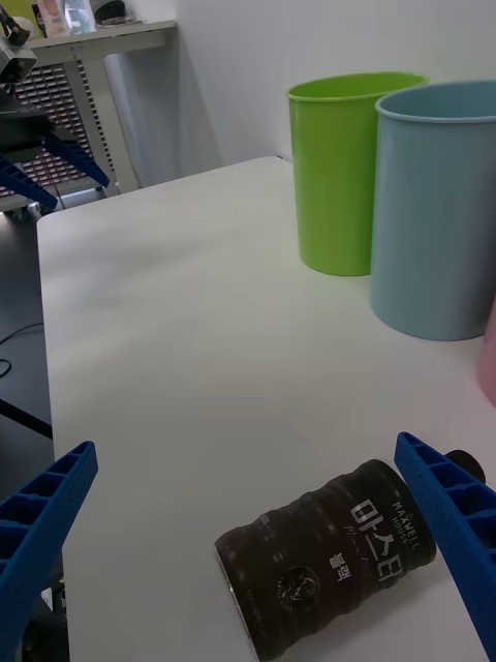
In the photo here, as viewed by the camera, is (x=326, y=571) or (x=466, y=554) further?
(x=326, y=571)

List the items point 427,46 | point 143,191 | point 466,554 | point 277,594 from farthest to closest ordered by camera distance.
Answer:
point 143,191 > point 427,46 > point 277,594 > point 466,554

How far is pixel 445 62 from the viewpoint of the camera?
1.829 ft

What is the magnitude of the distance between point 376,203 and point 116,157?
60.59 inches

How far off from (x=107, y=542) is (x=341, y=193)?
17.23 inches

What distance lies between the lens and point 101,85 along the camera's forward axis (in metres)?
1.55

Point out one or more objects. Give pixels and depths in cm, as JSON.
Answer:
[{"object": "bottle", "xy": [331, 559], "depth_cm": 22.4}]

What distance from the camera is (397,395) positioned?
389 mm

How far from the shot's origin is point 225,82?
1.17m

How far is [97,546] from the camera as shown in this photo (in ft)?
1.02

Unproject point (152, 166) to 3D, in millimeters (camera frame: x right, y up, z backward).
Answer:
(-512, 945, -2275)

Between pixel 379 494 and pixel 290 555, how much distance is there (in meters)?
0.07

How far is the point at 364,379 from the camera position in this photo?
411 millimetres

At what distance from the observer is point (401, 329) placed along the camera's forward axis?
0.46m

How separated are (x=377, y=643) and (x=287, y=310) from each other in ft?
1.15

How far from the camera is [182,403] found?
41.6 cm

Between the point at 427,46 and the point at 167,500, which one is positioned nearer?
the point at 167,500

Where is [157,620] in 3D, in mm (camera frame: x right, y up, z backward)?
(-57, -190, -267)
